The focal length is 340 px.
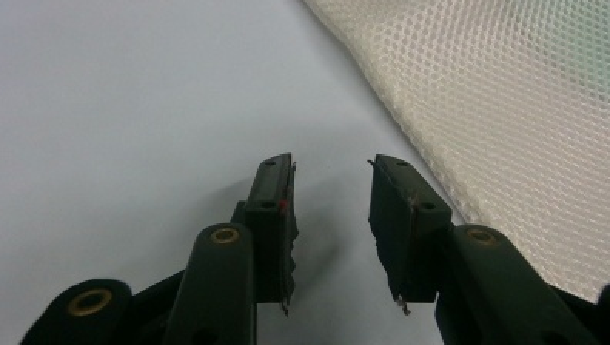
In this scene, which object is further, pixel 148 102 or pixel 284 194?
pixel 148 102

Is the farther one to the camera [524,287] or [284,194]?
[284,194]

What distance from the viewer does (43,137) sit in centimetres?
13.2

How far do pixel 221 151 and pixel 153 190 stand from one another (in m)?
0.029

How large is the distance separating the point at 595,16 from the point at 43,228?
25.8 centimetres

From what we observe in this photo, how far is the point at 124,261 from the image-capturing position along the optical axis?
11.4cm

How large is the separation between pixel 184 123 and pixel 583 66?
185 millimetres

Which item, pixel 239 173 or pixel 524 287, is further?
pixel 239 173

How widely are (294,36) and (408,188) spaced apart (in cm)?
11.1

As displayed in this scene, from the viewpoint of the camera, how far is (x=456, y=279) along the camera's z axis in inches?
2.57

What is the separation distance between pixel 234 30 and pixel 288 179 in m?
0.106

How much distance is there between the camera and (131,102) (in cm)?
14.2

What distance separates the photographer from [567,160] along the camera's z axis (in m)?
0.140

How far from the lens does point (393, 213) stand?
0.084 m

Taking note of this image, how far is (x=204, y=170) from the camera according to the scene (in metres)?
0.131

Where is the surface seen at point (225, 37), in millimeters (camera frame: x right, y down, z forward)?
(-38, -65, 160)

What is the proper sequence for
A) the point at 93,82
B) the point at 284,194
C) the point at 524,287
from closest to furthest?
1. the point at 524,287
2. the point at 284,194
3. the point at 93,82

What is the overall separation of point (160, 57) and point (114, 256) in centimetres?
9.0

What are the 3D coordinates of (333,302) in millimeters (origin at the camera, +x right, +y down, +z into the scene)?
(10, 44, 113)

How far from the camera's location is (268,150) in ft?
0.446

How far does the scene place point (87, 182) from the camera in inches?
4.94

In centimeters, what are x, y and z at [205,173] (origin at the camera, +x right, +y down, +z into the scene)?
(-3.9, 0.0, 13.0)

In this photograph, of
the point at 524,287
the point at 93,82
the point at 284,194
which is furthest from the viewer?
the point at 93,82
